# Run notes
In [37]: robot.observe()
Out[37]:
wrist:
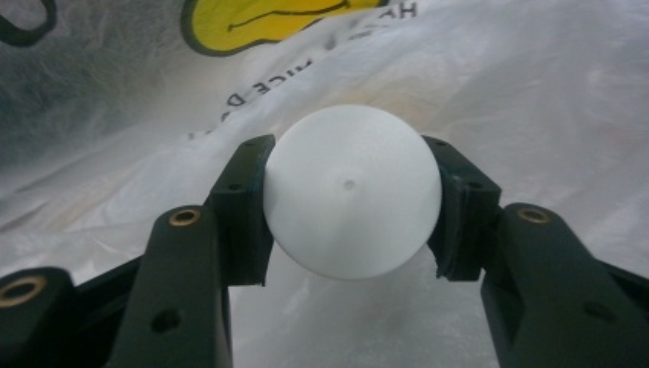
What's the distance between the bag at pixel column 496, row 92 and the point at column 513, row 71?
0.8 inches.
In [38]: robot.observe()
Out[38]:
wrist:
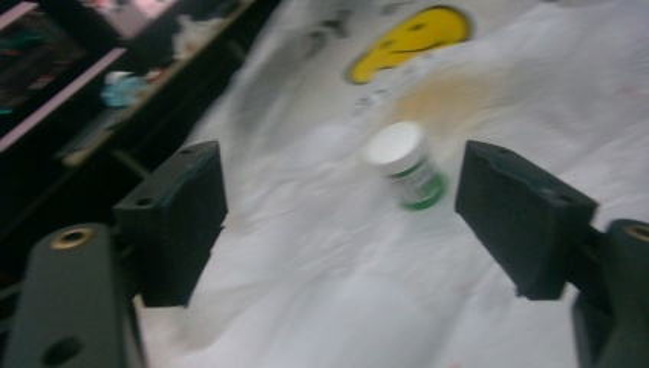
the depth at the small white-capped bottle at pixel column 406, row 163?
8.6 inches.
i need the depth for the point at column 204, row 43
45.6 inches.
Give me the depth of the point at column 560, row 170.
8.0 inches.
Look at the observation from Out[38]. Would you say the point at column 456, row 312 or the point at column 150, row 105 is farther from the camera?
The point at column 150, row 105.
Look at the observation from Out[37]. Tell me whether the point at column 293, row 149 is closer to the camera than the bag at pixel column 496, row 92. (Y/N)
Y.
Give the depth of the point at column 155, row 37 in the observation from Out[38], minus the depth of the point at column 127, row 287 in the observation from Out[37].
53.7 inches.
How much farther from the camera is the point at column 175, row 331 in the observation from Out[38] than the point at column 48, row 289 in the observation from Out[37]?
9.7 inches.
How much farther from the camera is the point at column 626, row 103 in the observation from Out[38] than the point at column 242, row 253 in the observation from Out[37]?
4.9 inches.
